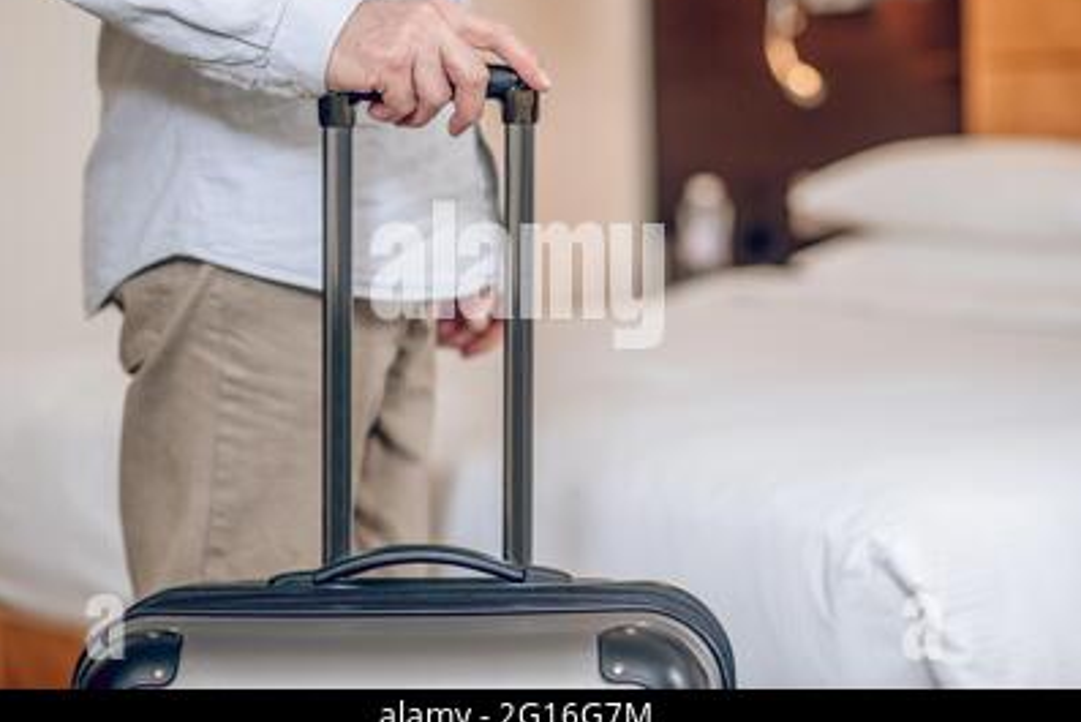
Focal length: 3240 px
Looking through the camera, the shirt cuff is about 6.7 feet away.
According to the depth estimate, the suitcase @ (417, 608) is 6.2 feet from the camera.
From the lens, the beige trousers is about 7.2 feet away.
